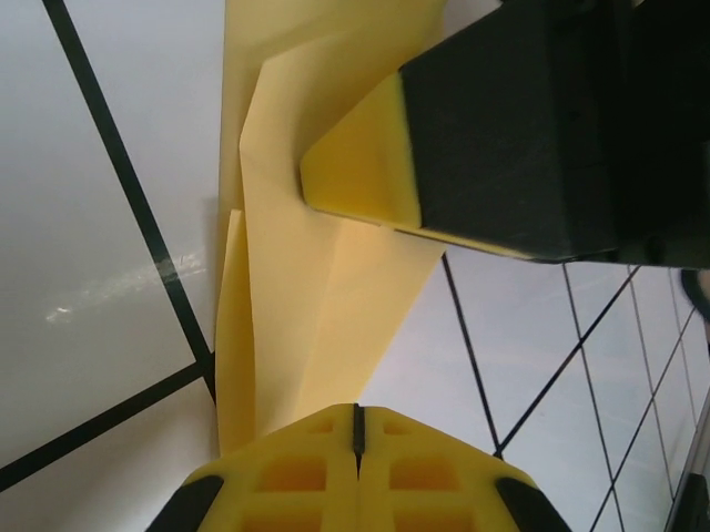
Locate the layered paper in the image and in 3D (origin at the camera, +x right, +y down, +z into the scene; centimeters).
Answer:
(312,278), at (-1.2, 0.3, 12.9)

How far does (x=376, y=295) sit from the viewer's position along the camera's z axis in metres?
0.147

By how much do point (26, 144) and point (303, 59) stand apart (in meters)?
0.077

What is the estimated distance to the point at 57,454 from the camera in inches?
3.41

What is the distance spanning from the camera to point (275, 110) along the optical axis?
12.3 cm

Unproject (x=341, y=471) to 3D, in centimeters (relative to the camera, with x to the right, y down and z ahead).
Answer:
(-0.2, 3.1, 6.6)

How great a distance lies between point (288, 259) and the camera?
0.408 ft

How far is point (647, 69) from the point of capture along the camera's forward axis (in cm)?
9.1

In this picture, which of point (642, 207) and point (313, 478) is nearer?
point (313, 478)

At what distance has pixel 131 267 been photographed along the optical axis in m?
0.097

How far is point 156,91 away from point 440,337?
124 millimetres

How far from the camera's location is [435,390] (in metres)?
0.165

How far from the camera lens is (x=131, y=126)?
9.9 centimetres

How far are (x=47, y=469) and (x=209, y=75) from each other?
9.6cm

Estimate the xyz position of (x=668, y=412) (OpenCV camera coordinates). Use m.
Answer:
(0.264, 0.121, 0.364)

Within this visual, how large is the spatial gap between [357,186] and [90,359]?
2.77 inches

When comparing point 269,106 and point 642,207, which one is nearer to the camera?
point 642,207

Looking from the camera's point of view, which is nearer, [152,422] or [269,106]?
[152,422]
